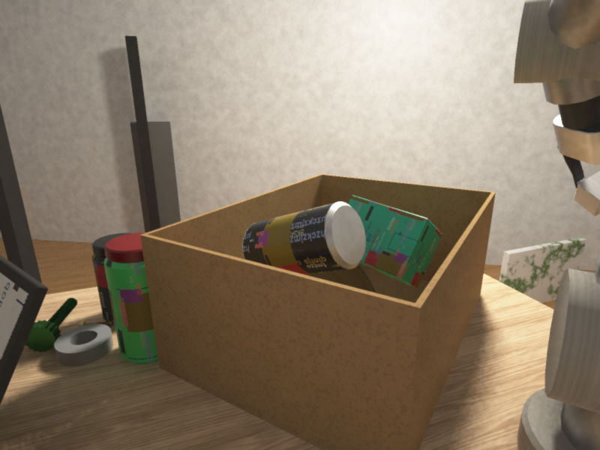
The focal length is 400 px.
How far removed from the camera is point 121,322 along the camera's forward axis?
46.5 cm

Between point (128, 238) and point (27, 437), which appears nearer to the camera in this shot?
point (27, 437)

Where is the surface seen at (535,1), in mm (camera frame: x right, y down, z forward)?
(293, -277, 493)

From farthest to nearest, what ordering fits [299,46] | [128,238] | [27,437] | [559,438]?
[299,46], [128,238], [27,437], [559,438]

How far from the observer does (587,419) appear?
1.020 feet

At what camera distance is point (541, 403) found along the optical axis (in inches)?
14.61

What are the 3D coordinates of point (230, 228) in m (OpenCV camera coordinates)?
(-0.095, 0.005, 0.543)

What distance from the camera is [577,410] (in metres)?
0.321

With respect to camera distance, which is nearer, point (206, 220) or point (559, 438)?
point (559, 438)

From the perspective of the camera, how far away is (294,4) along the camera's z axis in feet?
8.371

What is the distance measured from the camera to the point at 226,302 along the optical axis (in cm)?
38.1

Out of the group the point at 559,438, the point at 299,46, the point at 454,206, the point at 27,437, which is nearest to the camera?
the point at 559,438

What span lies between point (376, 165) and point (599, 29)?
235.5 centimetres

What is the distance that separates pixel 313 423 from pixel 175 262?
0.204 m

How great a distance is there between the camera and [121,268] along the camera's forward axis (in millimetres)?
440

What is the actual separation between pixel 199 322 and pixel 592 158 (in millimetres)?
574

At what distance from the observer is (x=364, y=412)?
326mm

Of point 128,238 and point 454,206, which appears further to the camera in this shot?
point 454,206

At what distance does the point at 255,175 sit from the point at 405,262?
2.550 meters

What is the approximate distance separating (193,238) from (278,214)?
18.3 centimetres

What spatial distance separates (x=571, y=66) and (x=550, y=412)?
401 mm

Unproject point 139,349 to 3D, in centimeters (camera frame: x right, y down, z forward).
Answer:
(-19.2, 14.9, 47.3)

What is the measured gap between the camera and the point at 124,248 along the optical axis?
0.445m
